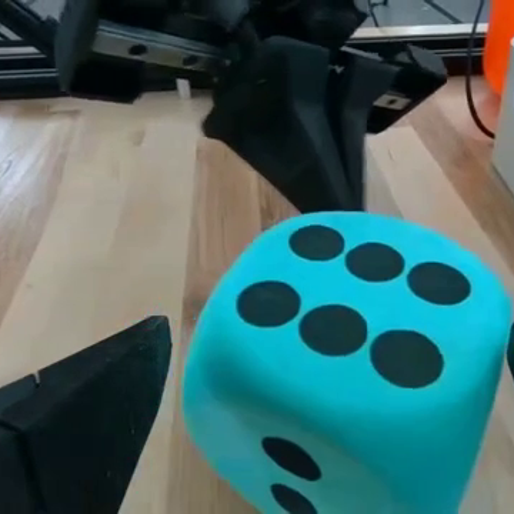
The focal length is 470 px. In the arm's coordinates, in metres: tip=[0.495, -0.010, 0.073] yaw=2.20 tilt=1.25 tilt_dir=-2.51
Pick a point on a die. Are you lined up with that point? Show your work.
Die: pixel (350, 340)
Where the gripper would land, going straight down: (344, 337)
Gap right in the image ~ 0.000 m
Gap up in the image ~ -0.009 m
Image right, in the arm's axes = (cos(yaw), sin(yaw)) = (cos(2.20), sin(2.20)) = (-0.589, 0.808)
Image up, in the arm's axes = (-sin(yaw), cos(yaw)) = (-0.808, -0.589)
Move = gap right * image right + gap up * image up = 0.000 * (-0.589, 0.808) + (-0.009) * (-0.808, -0.589) = (0.007, 0.005) m
Goal = tip + move = (0.495, -0.010) + (0.007, 0.005) = (0.502, -0.005) m
Distance to move = sqrt(0.007**2 + 0.005**2) = 0.009 m
Lined up (within 0.02 m)? 0.009 < 0.02, so yes
